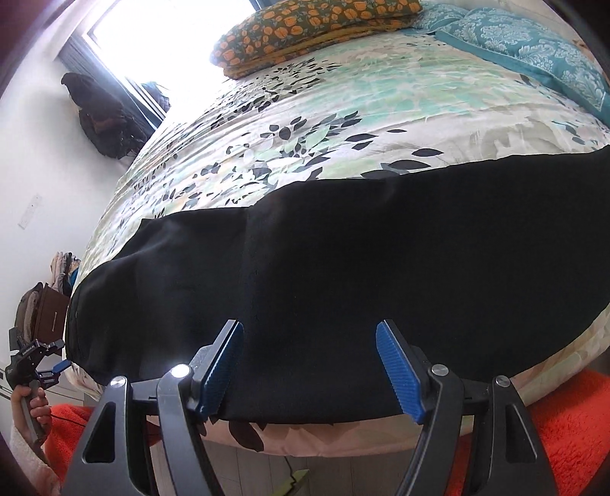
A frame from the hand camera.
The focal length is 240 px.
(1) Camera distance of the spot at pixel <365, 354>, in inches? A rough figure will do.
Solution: 5 inches
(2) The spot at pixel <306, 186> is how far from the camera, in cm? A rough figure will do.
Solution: 19 centimeters
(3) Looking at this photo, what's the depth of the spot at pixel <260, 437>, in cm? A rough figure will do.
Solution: 14 centimeters
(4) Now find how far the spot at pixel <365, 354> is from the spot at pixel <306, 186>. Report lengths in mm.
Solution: 139 millimeters
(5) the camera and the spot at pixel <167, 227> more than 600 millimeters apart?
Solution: no
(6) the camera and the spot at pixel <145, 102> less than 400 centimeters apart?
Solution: yes
